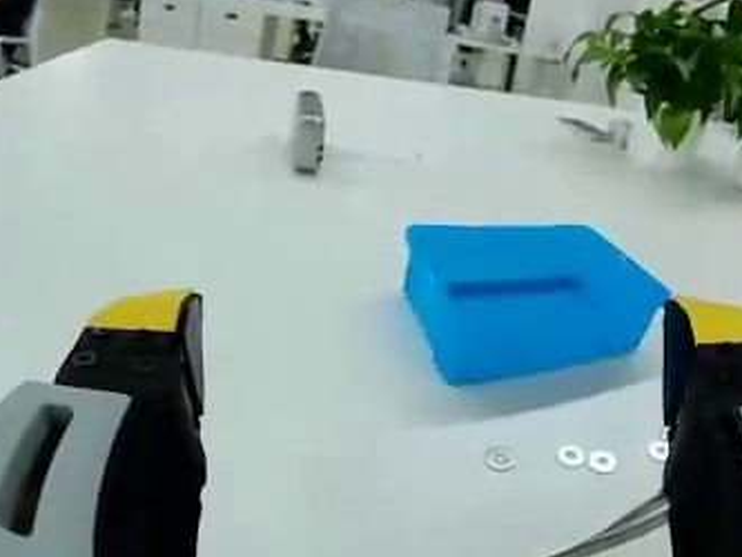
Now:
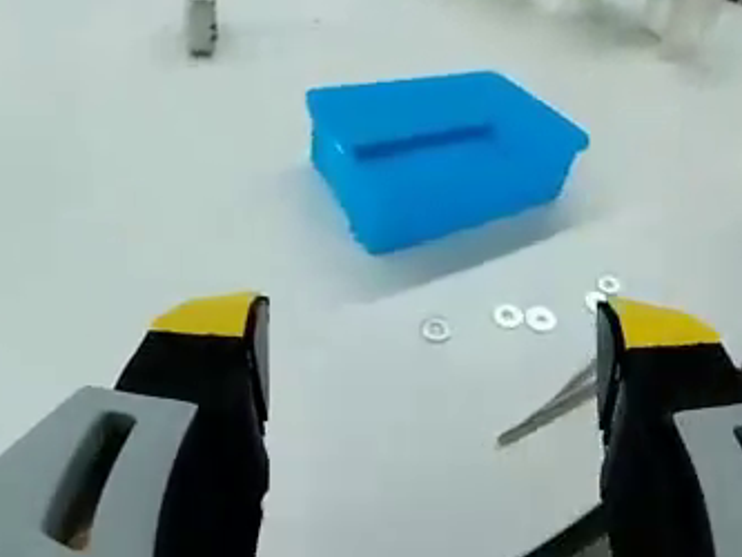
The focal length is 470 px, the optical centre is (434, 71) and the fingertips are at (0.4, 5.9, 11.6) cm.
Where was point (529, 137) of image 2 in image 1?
[615, 291]
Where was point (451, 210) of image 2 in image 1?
[532, 353]
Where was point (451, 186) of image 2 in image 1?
[536, 330]
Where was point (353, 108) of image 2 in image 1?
[449, 246]
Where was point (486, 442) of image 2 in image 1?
out of view
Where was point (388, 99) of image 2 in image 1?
[484, 242]
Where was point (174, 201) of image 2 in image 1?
[264, 305]
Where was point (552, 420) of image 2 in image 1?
[597, 551]
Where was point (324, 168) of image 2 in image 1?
[414, 299]
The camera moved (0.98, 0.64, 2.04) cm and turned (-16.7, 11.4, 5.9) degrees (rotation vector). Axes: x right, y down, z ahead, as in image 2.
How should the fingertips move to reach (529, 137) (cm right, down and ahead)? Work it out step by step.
Same point in image 1: (615, 291)
Lens distortion: too large to triangulate
Depth by eye ≈ 36.1 cm
Right of the camera ≈ 7.4 cm
Down from the camera ≈ 5.2 cm
Offset = (right, down, depth) - fingertips = (7.4, 5.2, 36.1) - (0.4, 5.9, 11.6) = (7.0, -0.7, 24.5) cm
Is that point where the fingertips would close? no
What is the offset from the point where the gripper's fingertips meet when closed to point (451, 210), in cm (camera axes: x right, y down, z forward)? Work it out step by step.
Same point in image 1: (532, 353)
Lens distortion: too large to triangulate
Depth by eye ≈ 26.7 cm
Right of the camera ≈ 1.0 cm
Down from the camera ≈ 8.2 cm
Offset = (right, down, depth) - fingertips = (1.0, 8.2, 26.7) - (0.4, 5.9, 11.6) = (0.6, 2.3, 15.1) cm
Is that point where the fingertips would close? no
